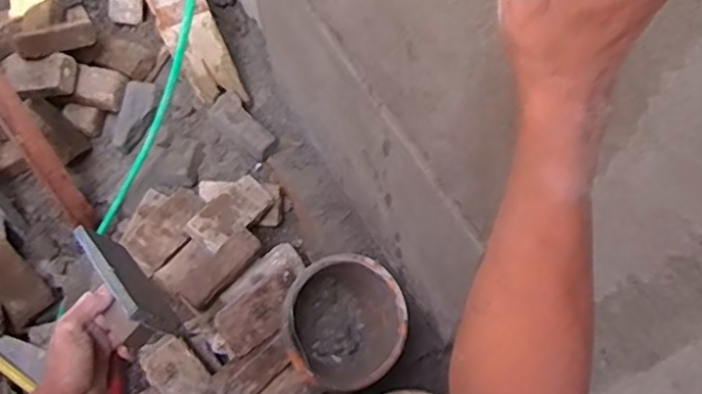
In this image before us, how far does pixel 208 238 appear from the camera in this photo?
4.765 feet

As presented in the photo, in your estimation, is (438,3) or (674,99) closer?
(674,99)

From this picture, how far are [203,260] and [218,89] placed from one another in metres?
0.549

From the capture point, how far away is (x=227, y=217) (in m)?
1.470

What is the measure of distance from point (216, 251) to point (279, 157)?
0.400 m

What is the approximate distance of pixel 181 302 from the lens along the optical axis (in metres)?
1.479

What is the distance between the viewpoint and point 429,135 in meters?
0.855

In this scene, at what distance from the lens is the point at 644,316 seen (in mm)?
609

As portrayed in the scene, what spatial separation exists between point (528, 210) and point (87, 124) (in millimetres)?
1762

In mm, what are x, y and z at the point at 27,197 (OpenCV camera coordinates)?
(-927, 1, 1751)

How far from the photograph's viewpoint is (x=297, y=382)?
1295mm

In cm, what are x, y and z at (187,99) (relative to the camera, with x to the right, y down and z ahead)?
(-49.2, -29.4, 184.5)

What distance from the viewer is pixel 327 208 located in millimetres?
1643

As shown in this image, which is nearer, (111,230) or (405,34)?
(405,34)

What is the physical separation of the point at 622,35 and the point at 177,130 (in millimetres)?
1695

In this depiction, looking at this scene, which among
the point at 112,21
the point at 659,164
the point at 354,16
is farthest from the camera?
the point at 112,21

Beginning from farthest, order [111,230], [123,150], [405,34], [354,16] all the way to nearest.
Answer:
[123,150], [111,230], [354,16], [405,34]

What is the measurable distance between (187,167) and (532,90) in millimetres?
1500

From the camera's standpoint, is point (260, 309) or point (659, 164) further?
point (260, 309)

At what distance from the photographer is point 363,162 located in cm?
128.5

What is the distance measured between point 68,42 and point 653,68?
1689 millimetres

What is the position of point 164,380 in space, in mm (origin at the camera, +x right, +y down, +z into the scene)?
(-406, 398, 1333)

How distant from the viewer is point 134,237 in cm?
143.6
